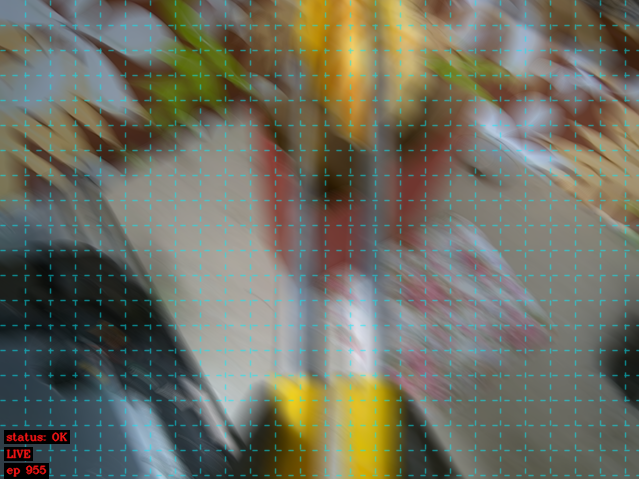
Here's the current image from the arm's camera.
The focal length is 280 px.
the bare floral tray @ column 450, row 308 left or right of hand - Right
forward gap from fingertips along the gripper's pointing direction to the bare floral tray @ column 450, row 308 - 29 cm
